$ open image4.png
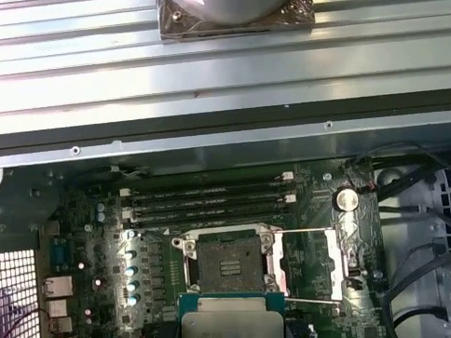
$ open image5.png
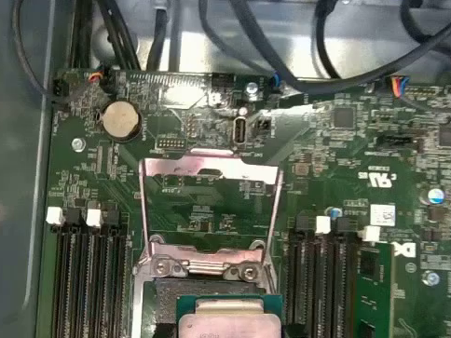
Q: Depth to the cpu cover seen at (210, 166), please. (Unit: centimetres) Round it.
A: 20
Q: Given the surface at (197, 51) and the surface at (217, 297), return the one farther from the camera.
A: surface at (197, 51)
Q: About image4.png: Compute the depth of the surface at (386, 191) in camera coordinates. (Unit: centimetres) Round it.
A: 36
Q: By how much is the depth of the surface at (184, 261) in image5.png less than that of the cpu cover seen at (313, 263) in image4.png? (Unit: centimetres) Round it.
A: 15
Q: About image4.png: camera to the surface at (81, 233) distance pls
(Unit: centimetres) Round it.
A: 34
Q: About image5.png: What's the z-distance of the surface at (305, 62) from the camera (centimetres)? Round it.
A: 23
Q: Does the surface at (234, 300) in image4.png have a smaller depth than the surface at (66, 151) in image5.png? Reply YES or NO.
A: YES.
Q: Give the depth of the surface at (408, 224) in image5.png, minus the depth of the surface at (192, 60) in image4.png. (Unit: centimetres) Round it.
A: -19
